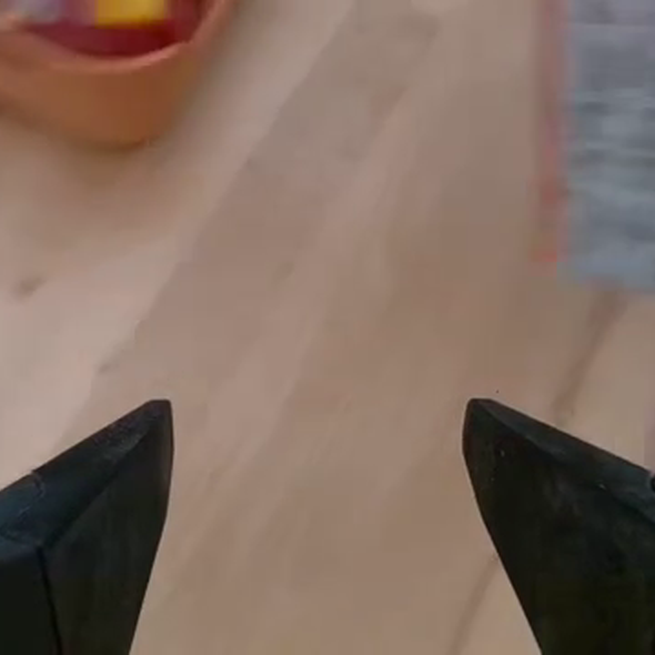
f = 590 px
Would the orange bin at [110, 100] remain out ahead of the end effector after it moves 100 millimetres forward? Return a boolean.
True
Is it an upward or downward move in the gripper's image to point at the orange bin?
Up.
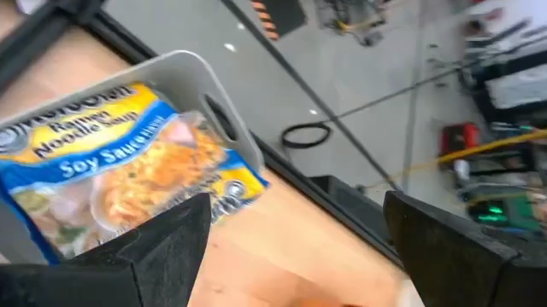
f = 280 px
Would the packet remain out ahead of the end effector after it moves 50 millimetres forward? Return a boolean.
True
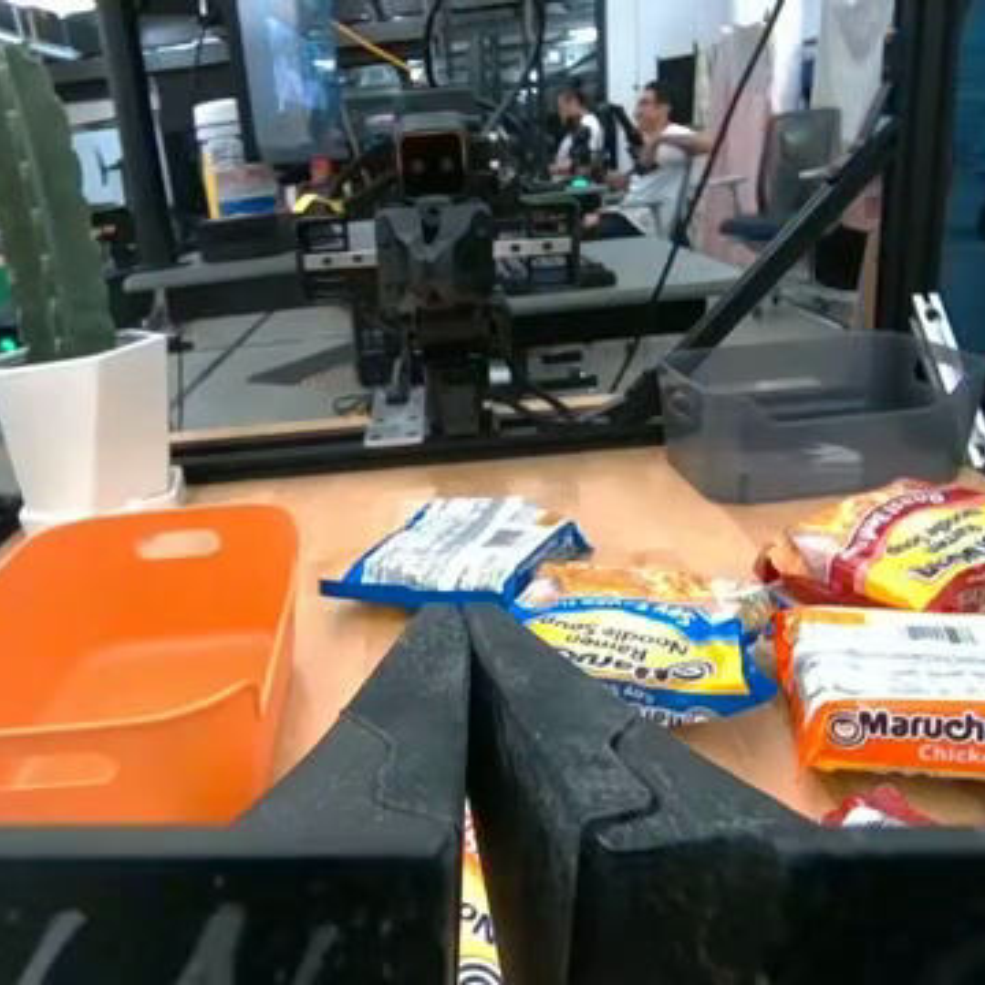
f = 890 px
Would the orange bin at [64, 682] remain out ahead of the end effector after it moves 660 millimetres forward? Return a boolean.
False
